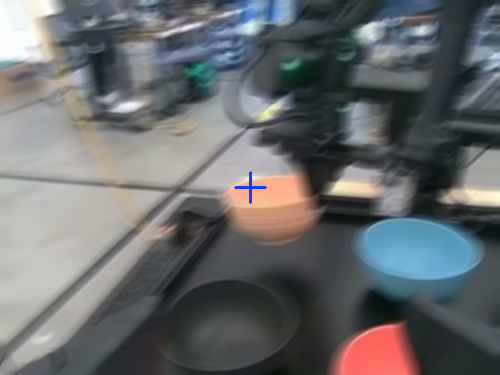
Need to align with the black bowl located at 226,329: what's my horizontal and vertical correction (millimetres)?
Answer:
left: 37 mm, down: 227 mm
